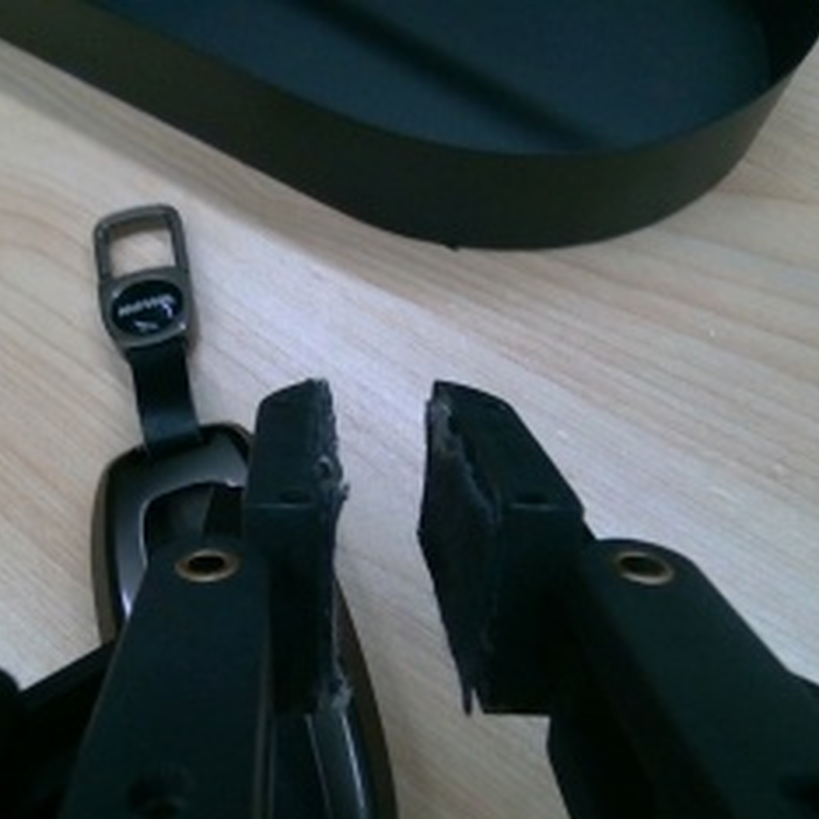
Width-wise, the short dark strap comes in at 11 mm.
The distance between the lens and the short dark strap is 156 mm.
